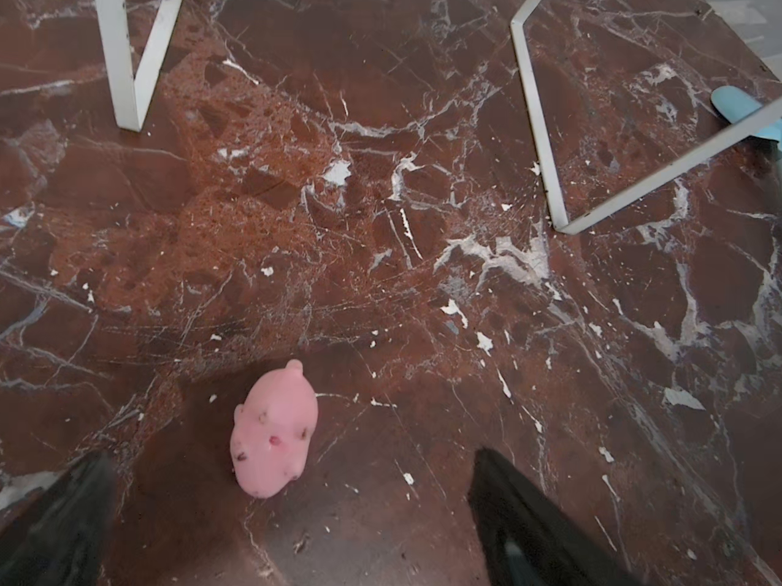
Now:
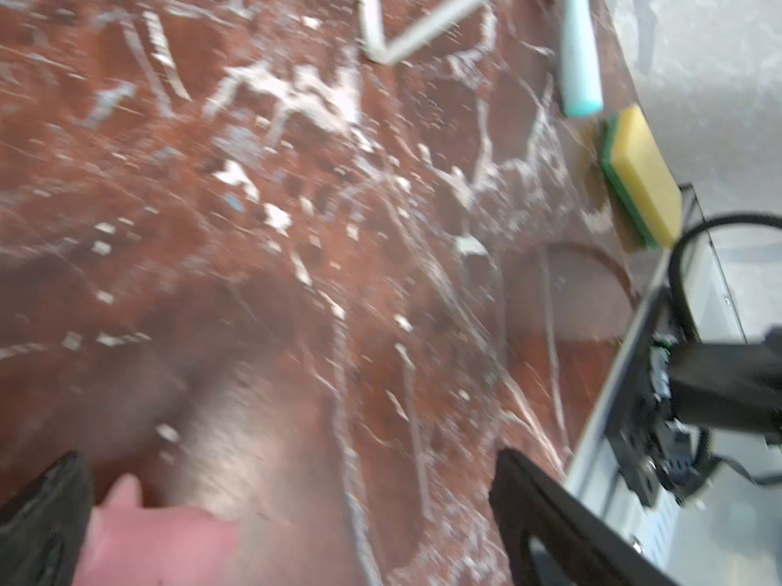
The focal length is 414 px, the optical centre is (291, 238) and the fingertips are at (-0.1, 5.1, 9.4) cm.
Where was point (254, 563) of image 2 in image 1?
out of view
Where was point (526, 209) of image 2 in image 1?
[758, 374]
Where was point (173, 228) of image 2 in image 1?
[413, 339]
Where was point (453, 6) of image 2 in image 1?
[637, 185]
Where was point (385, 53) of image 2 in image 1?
[568, 225]
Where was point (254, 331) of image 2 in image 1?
[467, 423]
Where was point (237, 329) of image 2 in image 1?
[455, 418]
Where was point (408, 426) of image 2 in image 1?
[619, 558]
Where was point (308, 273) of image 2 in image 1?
[510, 389]
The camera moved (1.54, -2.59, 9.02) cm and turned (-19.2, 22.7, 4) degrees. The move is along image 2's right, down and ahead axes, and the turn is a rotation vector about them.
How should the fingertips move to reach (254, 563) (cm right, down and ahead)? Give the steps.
In image 1: out of view, so can't triangulate
Depth: about 14.2 cm
Right of the camera: about -1.3 cm
Down from the camera: about 10.4 cm
Offset = (right, down, depth) - fingertips = (-1.3, 10.4, 14.2) - (-0.1, 5.1, 9.4) = (-1.2, 5.3, 4.8) cm
Is that point where the fingertips would close? no
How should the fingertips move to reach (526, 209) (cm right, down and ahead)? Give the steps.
In image 1: (758, 374)
Lens distortion: small, but non-square pixels can throw off triangulation
Depth: about 28.5 cm
Right of the camera = (x - centre x) * depth / focal length = (526 - 291) * 28.5 / 414 = 16.2 cm
Down from the camera = (y - centre y) * depth / focal length = (209 - 238) * 28.5 / 414 = -2.0 cm
Offset = (right, down, depth) - fingertips = (16.2, -2.0, 28.5) - (-0.1, 5.1, 9.4) = (16.3, -7.1, 19.1) cm
Is that point where the fingertips would close? no
